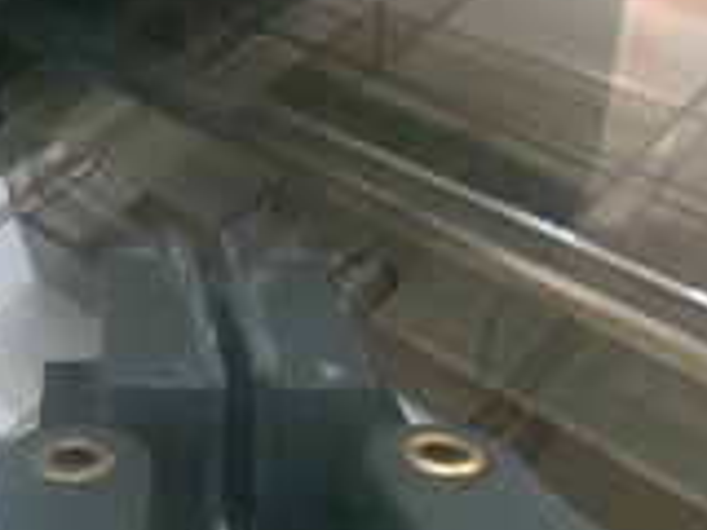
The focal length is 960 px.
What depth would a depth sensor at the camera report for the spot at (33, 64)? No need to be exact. approximately 22 centimetres
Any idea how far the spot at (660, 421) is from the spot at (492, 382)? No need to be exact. approximately 3 centimetres
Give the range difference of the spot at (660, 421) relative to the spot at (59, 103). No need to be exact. approximately -6 centimetres
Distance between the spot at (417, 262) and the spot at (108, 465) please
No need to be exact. approximately 11 centimetres
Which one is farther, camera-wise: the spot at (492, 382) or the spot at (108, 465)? the spot at (492, 382)
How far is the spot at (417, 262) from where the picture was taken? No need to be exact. approximately 17 centimetres
